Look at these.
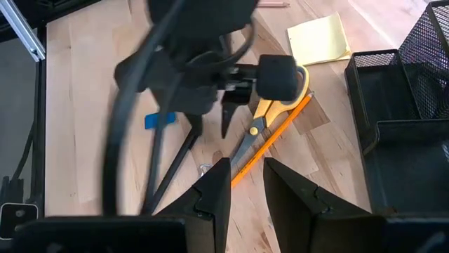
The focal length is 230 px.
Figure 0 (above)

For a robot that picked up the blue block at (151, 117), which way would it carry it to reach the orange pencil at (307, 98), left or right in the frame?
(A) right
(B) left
A
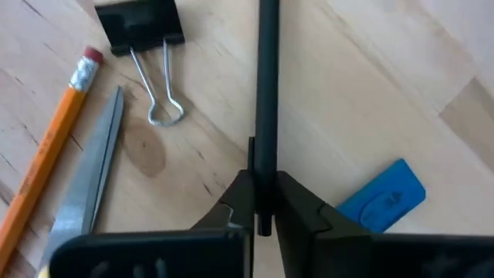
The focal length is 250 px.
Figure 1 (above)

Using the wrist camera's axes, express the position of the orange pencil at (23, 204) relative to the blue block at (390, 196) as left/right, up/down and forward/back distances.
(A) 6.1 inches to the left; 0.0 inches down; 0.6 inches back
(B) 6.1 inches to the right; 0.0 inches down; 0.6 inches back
A
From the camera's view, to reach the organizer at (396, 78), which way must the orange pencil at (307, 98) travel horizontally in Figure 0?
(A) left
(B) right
B
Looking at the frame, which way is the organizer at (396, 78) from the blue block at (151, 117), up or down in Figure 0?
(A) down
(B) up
B
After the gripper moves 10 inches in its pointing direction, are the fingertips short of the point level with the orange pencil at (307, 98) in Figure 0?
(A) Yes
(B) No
B
